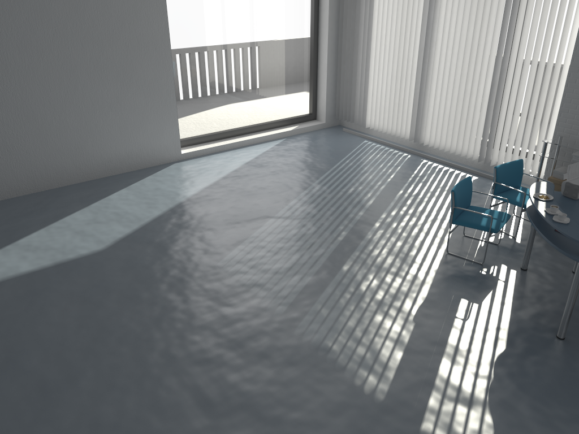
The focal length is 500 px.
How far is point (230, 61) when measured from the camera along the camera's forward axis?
8.23 meters

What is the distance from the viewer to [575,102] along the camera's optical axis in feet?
19.7

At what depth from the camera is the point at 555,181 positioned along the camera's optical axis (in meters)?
6.01

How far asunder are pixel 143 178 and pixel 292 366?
440 centimetres

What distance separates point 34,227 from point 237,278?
2.70m

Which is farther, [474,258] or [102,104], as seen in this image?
[102,104]

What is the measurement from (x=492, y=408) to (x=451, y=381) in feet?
1.05

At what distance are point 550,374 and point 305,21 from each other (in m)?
7.12

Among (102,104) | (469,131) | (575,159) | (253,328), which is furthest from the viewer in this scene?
(469,131)

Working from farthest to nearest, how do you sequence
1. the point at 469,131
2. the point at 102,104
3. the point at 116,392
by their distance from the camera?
the point at 469,131
the point at 102,104
the point at 116,392

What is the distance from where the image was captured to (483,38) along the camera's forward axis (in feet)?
22.6

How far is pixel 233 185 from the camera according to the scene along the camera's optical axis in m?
6.98

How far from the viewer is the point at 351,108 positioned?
30.1 ft

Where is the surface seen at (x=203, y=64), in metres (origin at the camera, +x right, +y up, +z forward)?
(-1.37, 2.43, 7.96)

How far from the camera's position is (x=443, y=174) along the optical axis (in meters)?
7.36

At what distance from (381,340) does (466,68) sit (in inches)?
189

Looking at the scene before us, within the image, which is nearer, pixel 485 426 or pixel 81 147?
pixel 485 426

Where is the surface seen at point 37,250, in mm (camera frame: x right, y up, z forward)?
(-2687, -359, 5348)

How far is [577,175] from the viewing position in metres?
4.81

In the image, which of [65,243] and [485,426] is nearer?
[485,426]

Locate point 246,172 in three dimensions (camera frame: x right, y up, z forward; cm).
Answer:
(-63, 66, 743)

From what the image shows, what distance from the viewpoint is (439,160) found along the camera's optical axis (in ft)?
25.6

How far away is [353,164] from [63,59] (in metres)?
4.27
